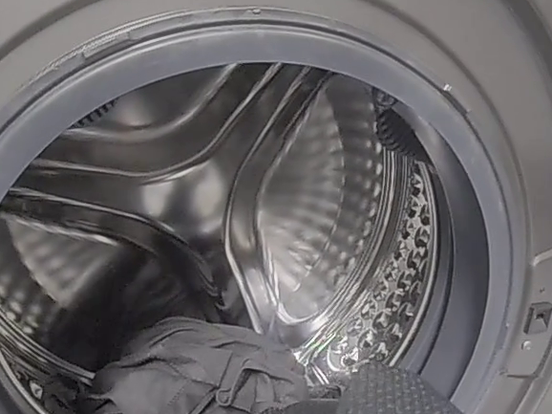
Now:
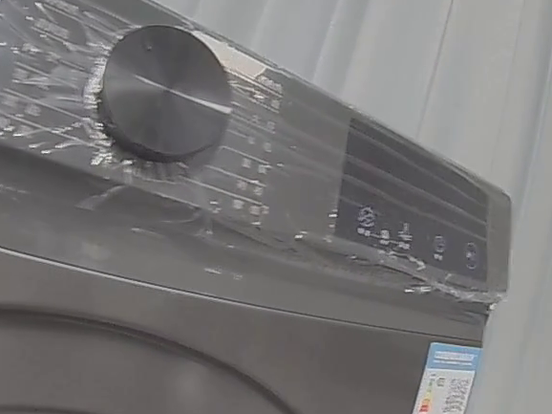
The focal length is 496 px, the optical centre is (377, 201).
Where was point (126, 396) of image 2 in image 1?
out of view
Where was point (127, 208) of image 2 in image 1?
out of view
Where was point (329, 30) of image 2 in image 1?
out of view
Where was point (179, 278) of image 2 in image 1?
out of view
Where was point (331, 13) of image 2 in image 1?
out of view
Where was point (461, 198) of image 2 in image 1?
out of view
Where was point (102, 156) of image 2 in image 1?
out of view
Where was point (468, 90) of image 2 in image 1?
out of view
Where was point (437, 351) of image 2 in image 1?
out of view
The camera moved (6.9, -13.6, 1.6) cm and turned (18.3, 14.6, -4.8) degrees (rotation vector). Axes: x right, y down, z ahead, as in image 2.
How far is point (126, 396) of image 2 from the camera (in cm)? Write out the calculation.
Same point in image 1: out of view, so can't triangulate
Depth: about 21.9 cm
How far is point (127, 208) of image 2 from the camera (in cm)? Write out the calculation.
Same point in image 1: out of view, so can't triangulate
Depth: about 20.4 cm
